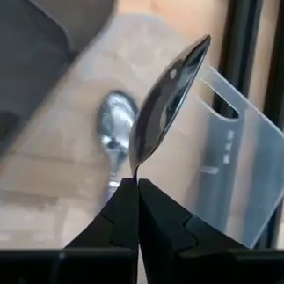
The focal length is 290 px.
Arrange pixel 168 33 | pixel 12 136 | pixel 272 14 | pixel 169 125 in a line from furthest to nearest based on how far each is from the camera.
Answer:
pixel 272 14 > pixel 168 33 > pixel 12 136 > pixel 169 125

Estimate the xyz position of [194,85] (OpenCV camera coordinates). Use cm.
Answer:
(4.4, -4.8, 24.7)

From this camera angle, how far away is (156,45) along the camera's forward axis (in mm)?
233

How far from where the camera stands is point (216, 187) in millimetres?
244

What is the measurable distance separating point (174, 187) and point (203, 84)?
9.1 cm

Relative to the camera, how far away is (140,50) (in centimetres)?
22.8

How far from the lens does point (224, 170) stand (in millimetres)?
243

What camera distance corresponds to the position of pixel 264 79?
0.273 m

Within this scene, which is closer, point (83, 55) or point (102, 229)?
point (102, 229)

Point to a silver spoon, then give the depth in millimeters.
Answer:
[172, 84], 107 millimeters

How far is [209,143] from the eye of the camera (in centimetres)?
25.0

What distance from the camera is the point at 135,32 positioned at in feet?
0.742

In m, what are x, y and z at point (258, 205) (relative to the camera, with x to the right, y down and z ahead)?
(0.100, 0.055, 0.258)

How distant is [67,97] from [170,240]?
0.536 feet

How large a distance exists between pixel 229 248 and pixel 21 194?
0.565ft

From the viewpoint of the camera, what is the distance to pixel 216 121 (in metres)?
0.251

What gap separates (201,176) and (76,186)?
10.6cm

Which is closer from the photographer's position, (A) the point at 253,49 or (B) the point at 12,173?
(B) the point at 12,173
